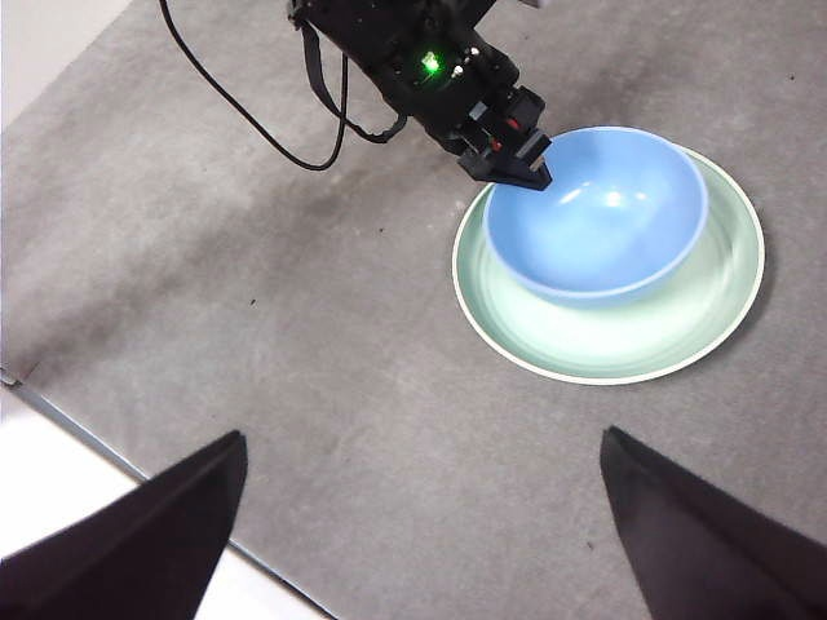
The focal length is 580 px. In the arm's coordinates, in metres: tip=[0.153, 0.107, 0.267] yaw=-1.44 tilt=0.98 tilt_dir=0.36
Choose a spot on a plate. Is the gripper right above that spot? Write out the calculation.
Plate: at (620, 341)
Spot straight below the gripper: (560, 596)
Offset right in the picture ≈ 0.058 m
Offset up in the picture ≈ 0.147 m
Picture right, in the arm's axes = (cos(yaw), sin(yaw)) = (cos(-1.44), sin(-1.44)) = (0.130, -0.991)
Picture up, in the arm's axes = (-sin(yaw), cos(yaw)) = (0.991, 0.130)
Move = offset right × picture right + offset up × picture up = 0.058 × (0.130, -0.991) + 0.147 × (0.991, 0.130) = (0.153, -0.038) m
New position = tip + move = (0.153, 0.107) + (0.153, -0.038) = (0.306, 0.069) m
Distance to move = √(0.153² + (-0.038)²) = 0.158 m
Lined up (within 0.02 m)? 0.158 ≥ 0.02, so no
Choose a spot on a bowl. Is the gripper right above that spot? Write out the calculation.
Bowl: at (595, 208)
Spot straight below the gripper: (560, 596)
Offset right in the picture ≈ 0.057 m
Offset up in the picture ≈ 0.255 m
Picture right, in the arm's axes = (cos(yaw), sin(yaw)) = (cos(-1.44), sin(-1.44)) = (0.130, -0.991)
Picture up, in the arm's axes = (-sin(yaw), cos(yaw)) = (0.991, 0.130)
Move = offset right × picture right + offset up × picture up = 0.057 × (0.130, -0.991) + 0.255 × (0.991, 0.130) = (0.260, -0.023) m
New position = tip + move = (0.153, 0.107) + (0.260, -0.023) = (0.413, 0.084) m
Distance to move = √(0.260² + (-0.023)²) = 0.261 m
Lined up (within 0.02 m)? 0.261 ≥ 0.02, so no
